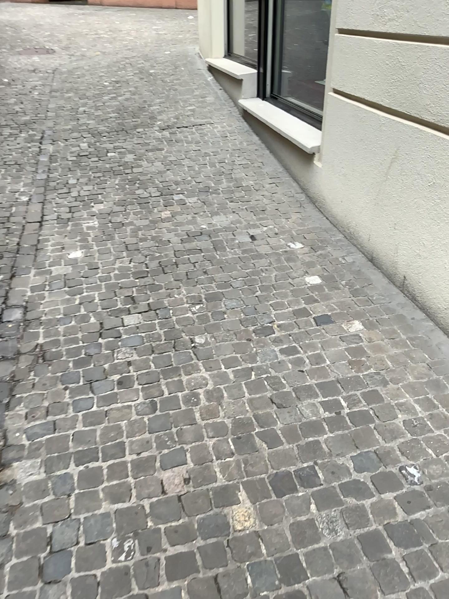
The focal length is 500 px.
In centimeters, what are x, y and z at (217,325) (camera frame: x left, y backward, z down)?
(3, -264, 17)

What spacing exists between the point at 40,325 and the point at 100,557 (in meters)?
1.45

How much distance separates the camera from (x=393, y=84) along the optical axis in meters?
2.72

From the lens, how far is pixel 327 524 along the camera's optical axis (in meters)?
1.63

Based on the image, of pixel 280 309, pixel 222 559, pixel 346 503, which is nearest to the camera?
pixel 222 559

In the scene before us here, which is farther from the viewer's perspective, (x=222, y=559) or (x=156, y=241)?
(x=156, y=241)

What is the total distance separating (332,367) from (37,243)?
2349 millimetres

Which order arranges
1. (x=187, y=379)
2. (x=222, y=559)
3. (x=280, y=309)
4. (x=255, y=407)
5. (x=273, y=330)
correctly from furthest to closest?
(x=280, y=309) → (x=273, y=330) → (x=187, y=379) → (x=255, y=407) → (x=222, y=559)

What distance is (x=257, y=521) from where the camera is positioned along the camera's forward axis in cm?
165

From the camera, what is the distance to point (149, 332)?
2611mm

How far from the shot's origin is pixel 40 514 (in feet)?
5.58

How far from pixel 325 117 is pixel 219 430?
2.53 metres

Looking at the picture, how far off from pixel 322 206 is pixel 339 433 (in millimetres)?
2334

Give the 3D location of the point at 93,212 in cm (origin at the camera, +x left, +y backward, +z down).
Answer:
(104, -400, -64)

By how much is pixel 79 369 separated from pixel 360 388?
1295 mm

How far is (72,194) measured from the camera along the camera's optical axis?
4.32 m

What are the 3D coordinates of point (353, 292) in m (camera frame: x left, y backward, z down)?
(-0.75, -2.88, 0.00)

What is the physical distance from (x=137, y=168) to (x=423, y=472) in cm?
384

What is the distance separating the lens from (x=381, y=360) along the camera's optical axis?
2.34 meters

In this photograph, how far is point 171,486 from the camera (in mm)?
1782

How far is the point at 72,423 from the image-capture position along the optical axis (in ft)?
6.78

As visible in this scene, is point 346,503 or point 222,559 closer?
point 222,559

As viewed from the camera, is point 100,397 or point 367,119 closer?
point 100,397
